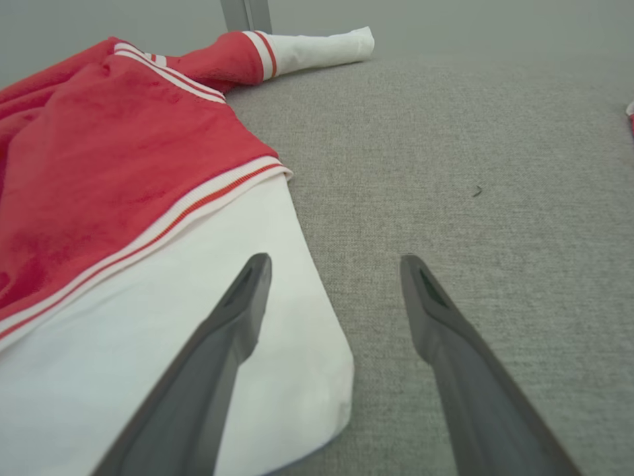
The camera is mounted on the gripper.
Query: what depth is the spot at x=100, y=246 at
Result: 0.137 m.
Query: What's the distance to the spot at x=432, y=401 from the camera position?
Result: 0.104 m.
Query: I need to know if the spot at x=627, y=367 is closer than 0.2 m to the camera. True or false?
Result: True.
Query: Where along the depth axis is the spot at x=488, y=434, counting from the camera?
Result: 0.059 m.
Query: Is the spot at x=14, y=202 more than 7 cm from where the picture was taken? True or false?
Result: True.
